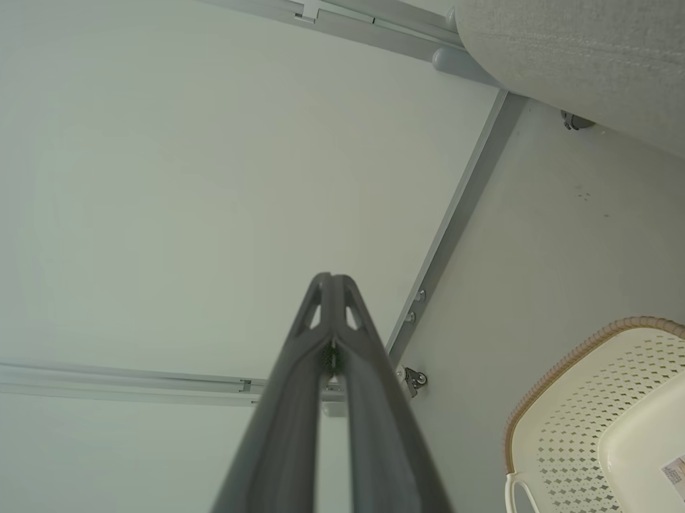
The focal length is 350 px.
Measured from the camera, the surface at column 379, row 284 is 37.0in away.
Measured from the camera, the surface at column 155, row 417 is 34.1in away.
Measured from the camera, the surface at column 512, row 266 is 28.3in away.
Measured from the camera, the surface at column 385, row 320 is 39.8in away.
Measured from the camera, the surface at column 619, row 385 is 16.8in away.
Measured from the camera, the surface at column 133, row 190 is 28.1in away.
